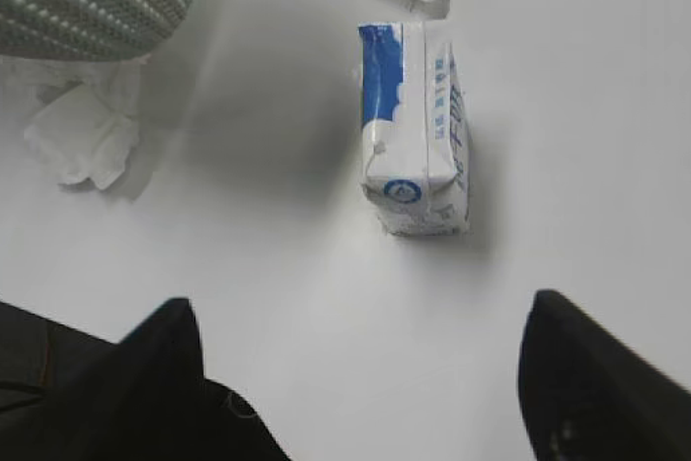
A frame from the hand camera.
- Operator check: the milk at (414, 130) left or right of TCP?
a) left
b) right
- b
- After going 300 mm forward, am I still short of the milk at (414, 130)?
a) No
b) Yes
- a
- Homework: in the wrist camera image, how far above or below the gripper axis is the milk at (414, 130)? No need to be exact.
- 5 mm up
